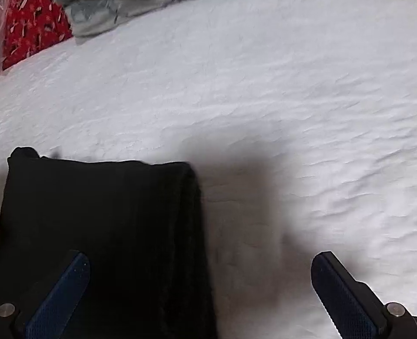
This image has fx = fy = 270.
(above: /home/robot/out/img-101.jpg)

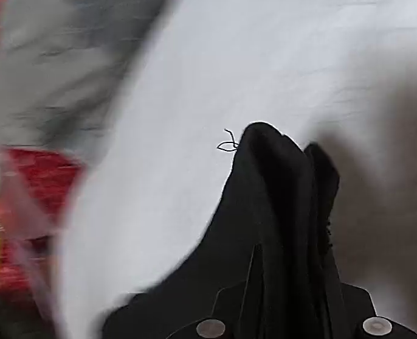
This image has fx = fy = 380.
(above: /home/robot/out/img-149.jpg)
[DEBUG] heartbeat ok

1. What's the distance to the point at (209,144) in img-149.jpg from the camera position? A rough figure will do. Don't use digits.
thirty centimetres
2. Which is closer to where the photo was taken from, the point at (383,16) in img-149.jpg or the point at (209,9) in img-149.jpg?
the point at (383,16) in img-149.jpg
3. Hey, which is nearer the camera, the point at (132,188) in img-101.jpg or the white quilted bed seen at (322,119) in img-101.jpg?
the point at (132,188) in img-101.jpg
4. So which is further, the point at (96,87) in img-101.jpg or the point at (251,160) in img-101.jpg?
the point at (96,87) in img-101.jpg
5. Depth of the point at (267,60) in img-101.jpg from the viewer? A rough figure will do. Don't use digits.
twenty-four centimetres
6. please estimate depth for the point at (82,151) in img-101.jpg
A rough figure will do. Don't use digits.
twenty-five centimetres
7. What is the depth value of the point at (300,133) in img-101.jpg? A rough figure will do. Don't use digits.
nineteen centimetres
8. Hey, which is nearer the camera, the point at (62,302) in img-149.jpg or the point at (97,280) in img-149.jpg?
the point at (97,280) in img-149.jpg
